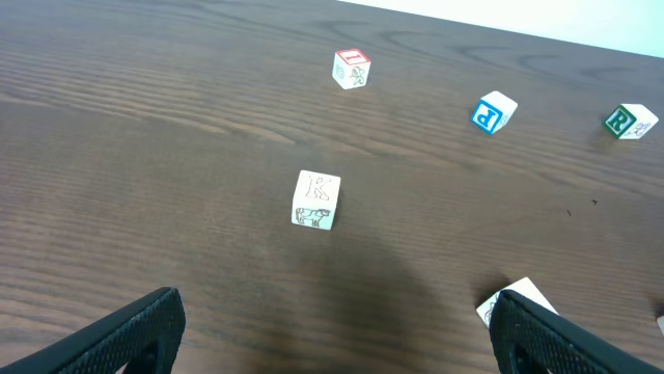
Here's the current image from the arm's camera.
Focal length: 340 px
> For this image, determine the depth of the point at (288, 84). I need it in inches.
14.5 in
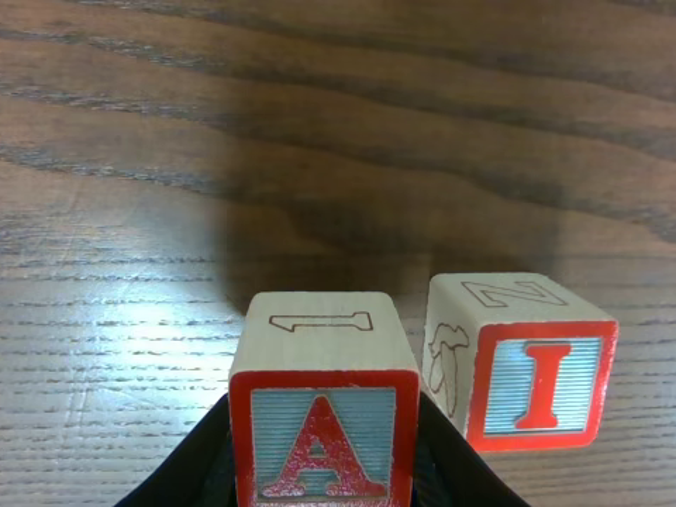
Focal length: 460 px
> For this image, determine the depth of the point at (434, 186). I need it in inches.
4.4 in
